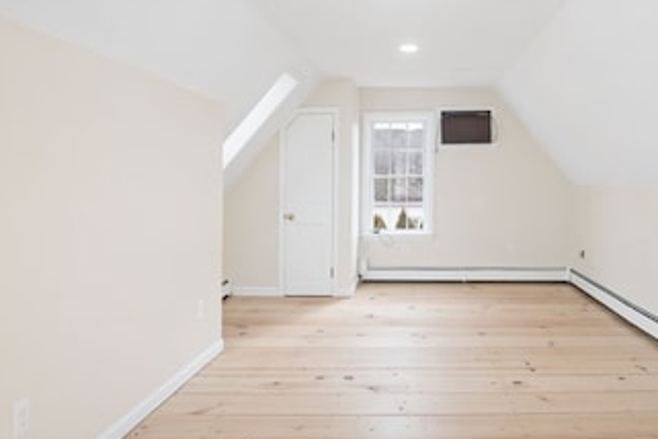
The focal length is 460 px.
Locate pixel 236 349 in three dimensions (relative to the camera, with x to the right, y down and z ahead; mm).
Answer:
(-640, 922, 3587)

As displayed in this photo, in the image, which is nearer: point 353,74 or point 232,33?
point 232,33

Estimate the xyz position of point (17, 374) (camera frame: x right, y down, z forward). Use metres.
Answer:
(-1.07, 0.52, 1.81)

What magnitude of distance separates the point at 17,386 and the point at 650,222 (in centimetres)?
412

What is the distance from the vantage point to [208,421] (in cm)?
260

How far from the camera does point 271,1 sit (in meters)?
2.60

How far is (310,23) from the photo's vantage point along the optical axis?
9.82ft

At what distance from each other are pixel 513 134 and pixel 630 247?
1.87 metres

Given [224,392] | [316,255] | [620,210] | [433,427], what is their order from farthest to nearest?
[316,255], [620,210], [224,392], [433,427]

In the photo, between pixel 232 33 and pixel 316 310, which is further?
pixel 316 310

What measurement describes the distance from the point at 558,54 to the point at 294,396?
284 centimetres

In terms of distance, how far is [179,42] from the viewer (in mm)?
2448

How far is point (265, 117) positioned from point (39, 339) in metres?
2.89

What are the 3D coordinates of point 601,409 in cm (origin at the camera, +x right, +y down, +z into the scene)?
(151, 102, 250)

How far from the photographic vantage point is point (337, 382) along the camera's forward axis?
2986mm

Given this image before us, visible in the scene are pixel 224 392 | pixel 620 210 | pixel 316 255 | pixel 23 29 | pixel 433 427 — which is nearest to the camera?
pixel 23 29

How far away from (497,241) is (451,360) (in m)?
2.46

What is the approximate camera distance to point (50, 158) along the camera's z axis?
6.14 ft

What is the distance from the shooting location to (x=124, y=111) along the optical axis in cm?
230

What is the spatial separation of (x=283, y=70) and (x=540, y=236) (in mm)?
3546

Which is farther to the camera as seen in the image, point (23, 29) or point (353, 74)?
point (353, 74)

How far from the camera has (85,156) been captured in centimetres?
206

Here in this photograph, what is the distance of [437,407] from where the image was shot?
2627mm
